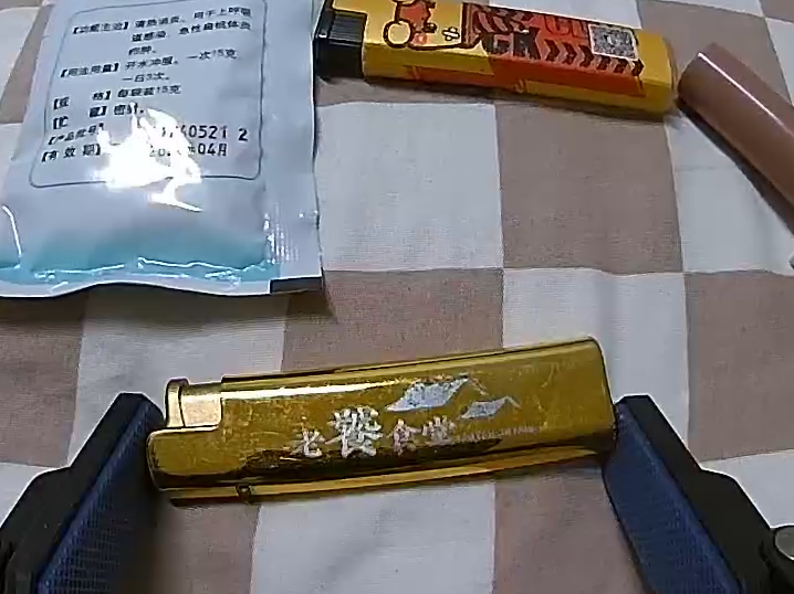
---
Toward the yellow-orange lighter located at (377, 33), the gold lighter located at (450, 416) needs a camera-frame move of 1.2 centimetres left, 7.1 centimetres up and 3.5 centimetres forward.
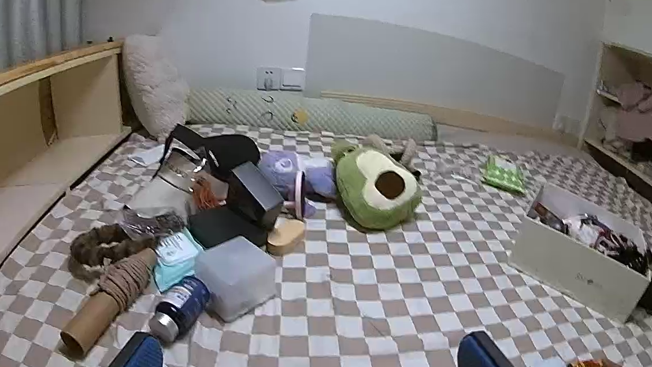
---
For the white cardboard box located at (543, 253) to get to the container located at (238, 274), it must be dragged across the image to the left.
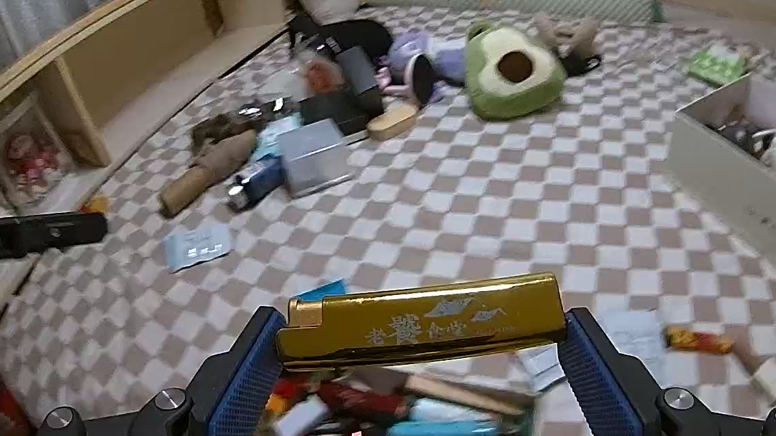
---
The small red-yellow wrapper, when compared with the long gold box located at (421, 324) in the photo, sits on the right.
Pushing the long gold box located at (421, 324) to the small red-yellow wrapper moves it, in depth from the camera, farther
